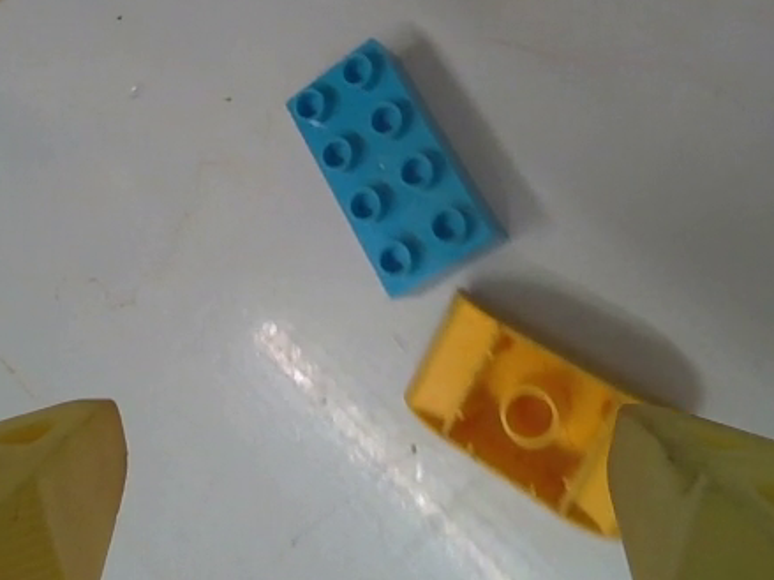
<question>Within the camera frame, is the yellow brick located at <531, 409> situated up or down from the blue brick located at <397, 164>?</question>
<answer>Down</answer>
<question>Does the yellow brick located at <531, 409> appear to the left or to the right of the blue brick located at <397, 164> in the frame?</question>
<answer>Right</answer>
